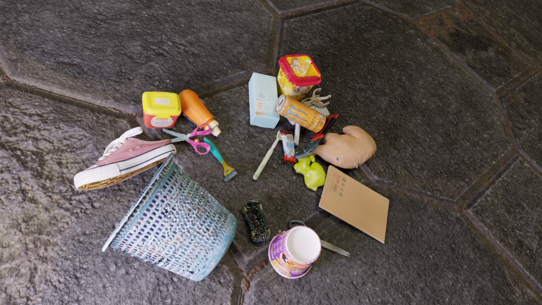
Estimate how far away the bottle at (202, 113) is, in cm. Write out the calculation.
Opposite edges: (182, 90), (217, 136)
Physical size across the line of sight ≈ 15.3 cm
Size in the image = √((217 - 182)² + (136 - 90)²) = 58 px
Focal length ≈ 390 px
Depth = focal length · physical size / size in the image = 390 · 15.3 / 58 = 102.9 cm
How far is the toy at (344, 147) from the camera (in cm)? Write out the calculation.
Opposite edges: (326, 133), (366, 161)
Physical size across the line of sight ≈ 14.2 cm
Size in the image = √((366 - 326)² + (161 - 133)²) = 49 px
Depth = focal length · physical size / size in the image = 390 · 14.2 / 49 = 113.0 cm
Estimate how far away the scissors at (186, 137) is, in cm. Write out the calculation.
Opposite edges: (163, 131), (209, 126)
Physical size across the line of sight ≈ 11.8 cm
Size in the image = √((209 - 163)² + (131 - 126)²) = 46 px
Depth = focal length · physical size / size in the image = 390 · 11.8 / 46 = 100.0 cm
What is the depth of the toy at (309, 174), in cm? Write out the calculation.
Opposite edges: (301, 158), (321, 186)
Physical size across the line of sight ≈ 9.4 cm
Size in the image = √((321 - 301)² + (186 - 158)²) = 34 px
Depth = focal length · physical size / size in the image = 390 · 9.4 / 34 = 107.8 cm
